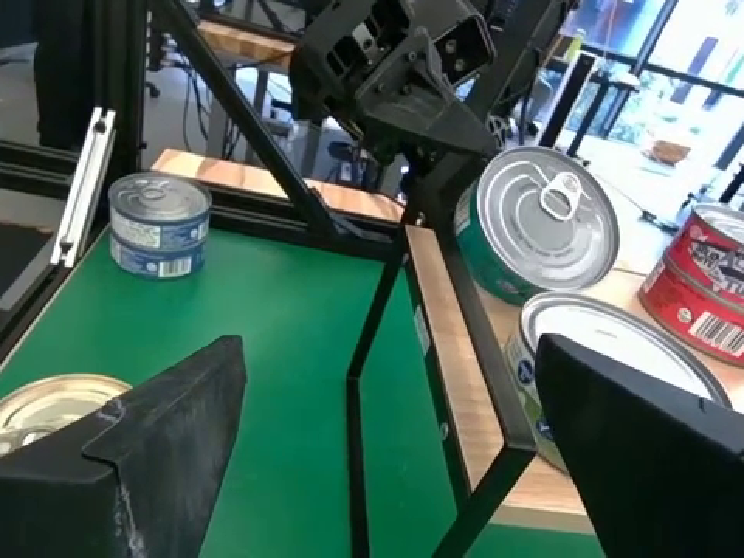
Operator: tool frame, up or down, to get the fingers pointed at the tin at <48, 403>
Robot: down
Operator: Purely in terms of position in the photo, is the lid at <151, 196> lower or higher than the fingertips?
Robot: higher
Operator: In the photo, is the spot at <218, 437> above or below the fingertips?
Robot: below
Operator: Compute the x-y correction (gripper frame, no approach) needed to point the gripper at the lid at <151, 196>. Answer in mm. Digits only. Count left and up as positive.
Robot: [190, -36]
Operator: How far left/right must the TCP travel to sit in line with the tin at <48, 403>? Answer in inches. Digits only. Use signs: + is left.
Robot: 7.0
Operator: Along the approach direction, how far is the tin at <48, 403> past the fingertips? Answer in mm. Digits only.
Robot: 134
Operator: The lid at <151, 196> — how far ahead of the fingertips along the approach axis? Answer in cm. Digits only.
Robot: 34.3
